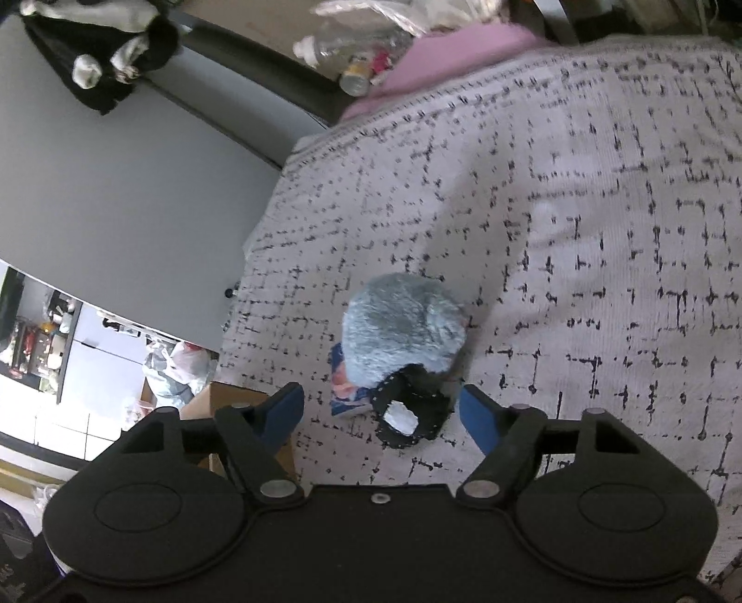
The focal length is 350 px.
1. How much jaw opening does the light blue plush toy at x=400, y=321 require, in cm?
About 8.2 cm
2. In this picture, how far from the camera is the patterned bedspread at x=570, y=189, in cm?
About 22.2 cm
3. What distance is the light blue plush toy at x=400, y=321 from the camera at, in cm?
About 21.5 cm
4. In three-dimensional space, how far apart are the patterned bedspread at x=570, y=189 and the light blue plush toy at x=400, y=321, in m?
About 0.163 m
